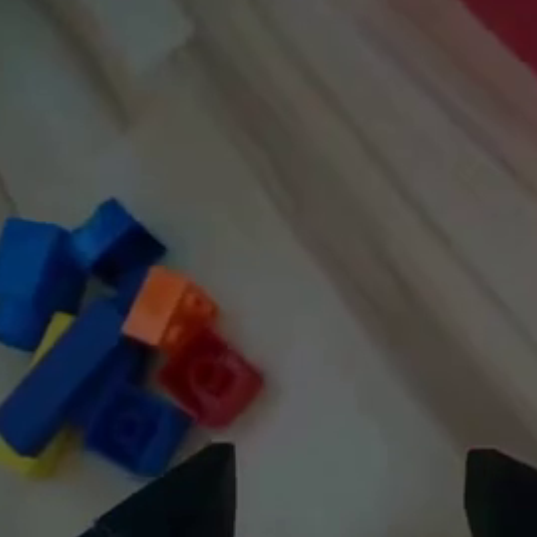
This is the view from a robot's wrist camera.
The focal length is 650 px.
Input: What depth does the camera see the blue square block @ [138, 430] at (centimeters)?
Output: The depth is 27 cm.
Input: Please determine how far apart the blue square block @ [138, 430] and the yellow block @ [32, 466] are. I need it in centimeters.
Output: Approximately 6 cm.
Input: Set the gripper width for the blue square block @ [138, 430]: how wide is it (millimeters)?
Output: Best guess: 36 mm.
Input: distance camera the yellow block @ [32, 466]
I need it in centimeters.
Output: It's about 29 cm away.
